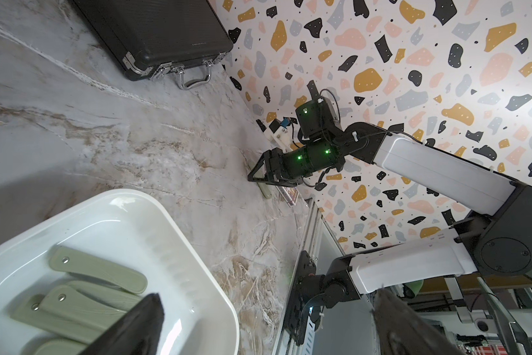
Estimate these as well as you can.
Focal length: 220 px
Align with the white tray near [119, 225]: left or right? Left
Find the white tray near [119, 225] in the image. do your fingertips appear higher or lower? Lower
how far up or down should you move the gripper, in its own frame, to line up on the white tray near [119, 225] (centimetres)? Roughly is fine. 9 centimetres down
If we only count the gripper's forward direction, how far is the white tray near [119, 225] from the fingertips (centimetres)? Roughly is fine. ~16 centimetres
